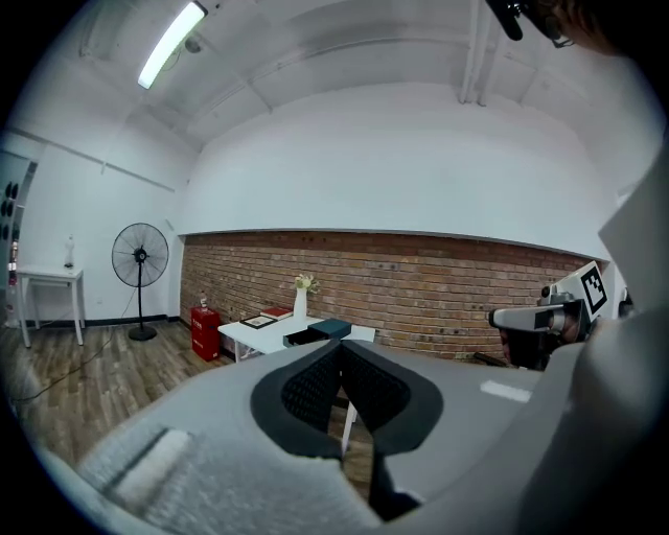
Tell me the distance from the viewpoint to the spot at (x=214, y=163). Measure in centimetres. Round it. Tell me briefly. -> Somewhere near 168 cm.
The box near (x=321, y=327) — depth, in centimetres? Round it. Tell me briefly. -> Somewhere near 82 cm.
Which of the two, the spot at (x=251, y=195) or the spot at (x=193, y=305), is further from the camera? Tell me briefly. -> The spot at (x=193, y=305).
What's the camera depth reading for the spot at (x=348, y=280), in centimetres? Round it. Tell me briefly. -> About 114 cm.
